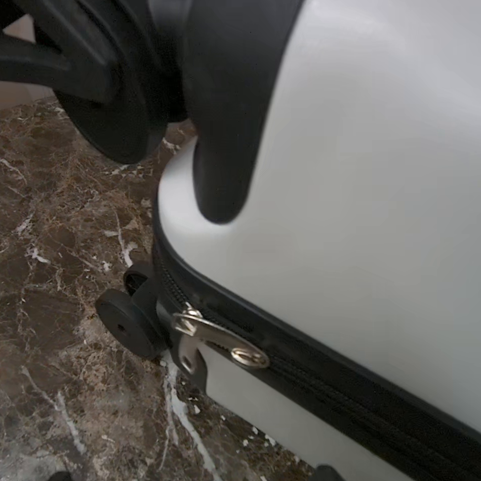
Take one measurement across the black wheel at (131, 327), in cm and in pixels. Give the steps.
Physical size ≈ 5.4 cm
Edge pixels: (102, 293), (155, 356)
Apparent size = √((155 - 102)² + (356 - 293)²) = 82 px
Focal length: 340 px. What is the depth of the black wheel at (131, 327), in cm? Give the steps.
Depth = focal length × physical size / apparent size = 340 × 5.4 / 82 = 22.4 cm
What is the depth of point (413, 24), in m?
0.06
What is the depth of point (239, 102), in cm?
8.1
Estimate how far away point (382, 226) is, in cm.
7.9
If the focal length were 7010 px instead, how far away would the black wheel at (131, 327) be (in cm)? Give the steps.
Depth = focal length × physical size / apparent size = 7010 × 5.4 / 82 = 461.6 cm
